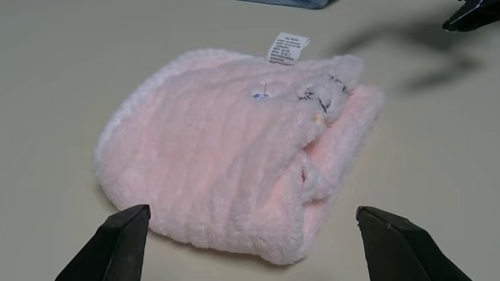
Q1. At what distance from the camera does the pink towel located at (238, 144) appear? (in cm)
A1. 21.3 centimeters

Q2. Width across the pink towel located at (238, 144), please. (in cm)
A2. 14.5 centimeters

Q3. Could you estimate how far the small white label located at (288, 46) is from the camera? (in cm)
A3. 27.6 centimeters

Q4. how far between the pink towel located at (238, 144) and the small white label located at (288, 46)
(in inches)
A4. 4.4 inches

